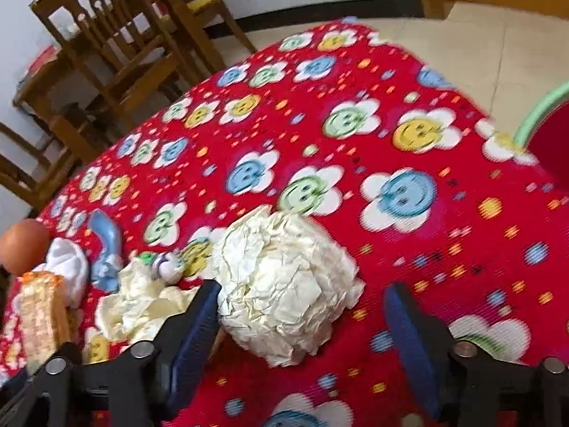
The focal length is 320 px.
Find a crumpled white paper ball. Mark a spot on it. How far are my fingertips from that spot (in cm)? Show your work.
Where the fingertips would meet: pixel (309, 292), depth ≈ 12.9 cm
Crumpled white paper ball: pixel (286, 289), depth ≈ 10.8 cm
Ahead = object depth − fingertip depth = 10.8 − 12.9 = -2.1 cm
Right of the fingertips ≈ -0.8 cm
Down from the fingertips ≈ -0.7 cm
Straight-line distance = √(ahead² + right² + down²) = √((-2.1)² + (-0.8)² + (-0.7)²) = 2.4 cm
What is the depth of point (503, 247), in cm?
11.4
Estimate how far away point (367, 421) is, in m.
0.099
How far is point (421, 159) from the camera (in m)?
0.158
